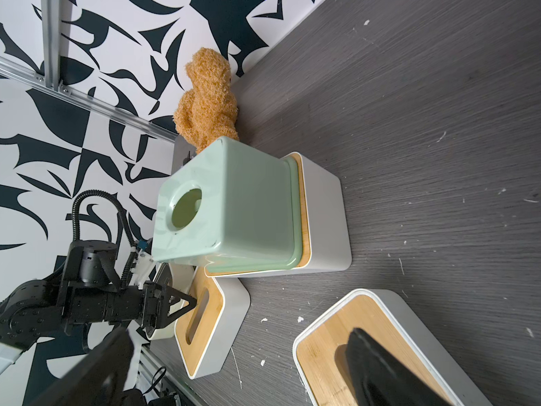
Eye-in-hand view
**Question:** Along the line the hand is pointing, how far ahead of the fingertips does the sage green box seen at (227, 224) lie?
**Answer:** 111 millimetres.

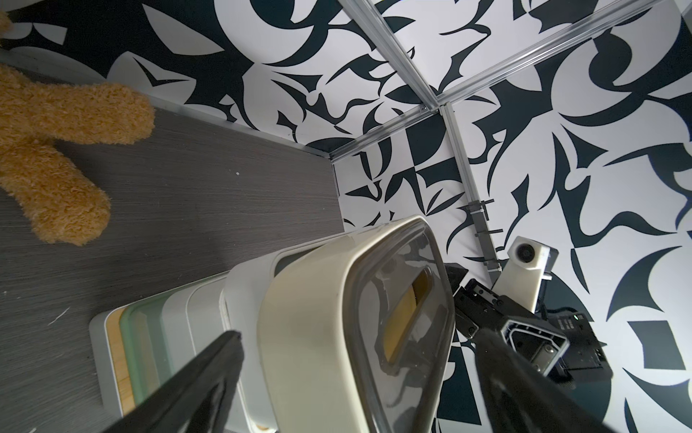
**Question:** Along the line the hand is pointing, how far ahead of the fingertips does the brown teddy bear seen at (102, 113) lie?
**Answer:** 253 millimetres.

